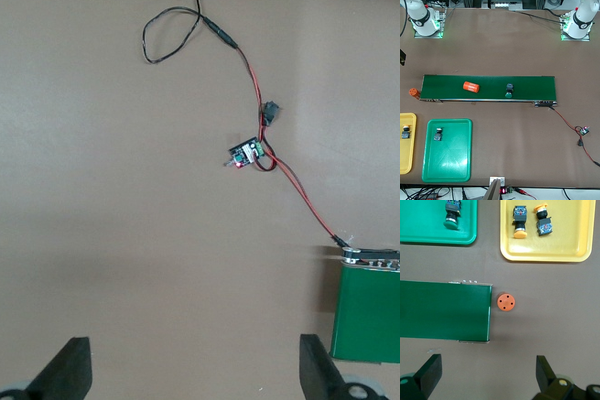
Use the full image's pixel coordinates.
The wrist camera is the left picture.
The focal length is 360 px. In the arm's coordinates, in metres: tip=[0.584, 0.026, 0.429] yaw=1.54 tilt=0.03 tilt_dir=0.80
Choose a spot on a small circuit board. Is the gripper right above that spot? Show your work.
Small circuit board: at (249, 155)
Going straight down, the gripper lands at: (208, 218)
Error right in the image ≈ 0.070 m
Error up in the image ≈ 0.103 m
Image right, in the arm's axes = (cos(yaw), sin(yaw)) = (cos(1.54), sin(1.54)) = (0.031, 1.000)
Image up, in the arm's axes = (-sin(yaw), cos(yaw)) = (-1.000, 0.031)
Move = error right × image right + error up × image up = 0.070 × (0.031, 1.000) + 0.103 × (-1.000, 0.031) = (-0.101, 0.073) m
Goal = tip + move = (0.584, 0.026) + (-0.101, 0.073) = (0.483, 0.099) m
Distance to move = √((-0.101)² + 0.073²) = 0.125 m
Lined up (within 0.02 m)? 0.125 ≥ 0.02, so no
